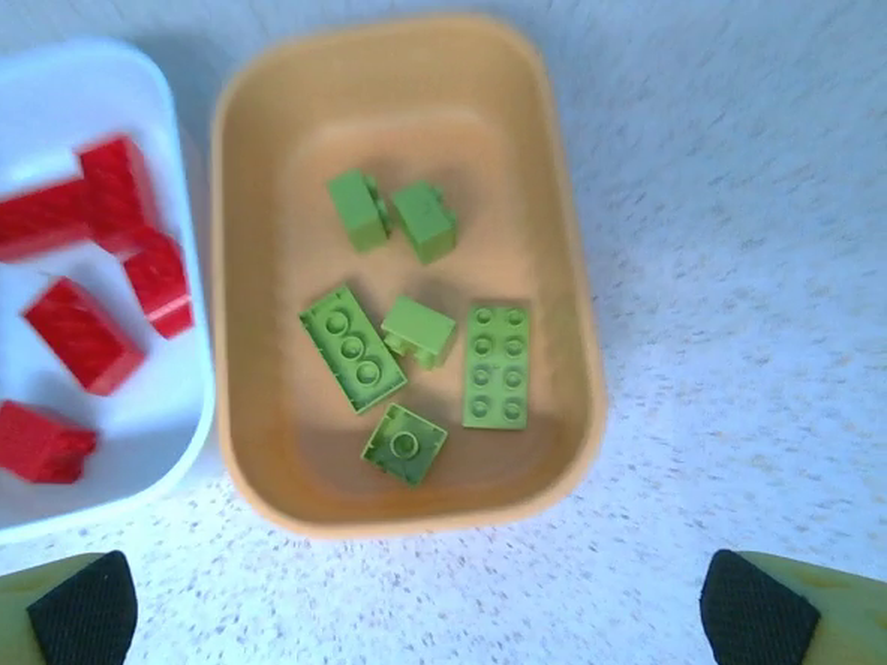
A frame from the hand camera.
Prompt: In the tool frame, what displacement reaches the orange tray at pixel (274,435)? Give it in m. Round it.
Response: You'd move 0.07 m left, 0.09 m down and 0.18 m forward.

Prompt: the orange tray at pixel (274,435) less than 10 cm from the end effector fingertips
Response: no

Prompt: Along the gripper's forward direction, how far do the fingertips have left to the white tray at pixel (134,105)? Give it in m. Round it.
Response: About 0.30 m, forward only.

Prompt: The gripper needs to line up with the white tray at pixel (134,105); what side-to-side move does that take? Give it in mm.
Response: 161 mm left, approximately.

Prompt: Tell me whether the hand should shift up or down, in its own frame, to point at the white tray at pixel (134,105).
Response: In the gripper's frame, the vertical direction toward the white tray at pixel (134,105) is up.

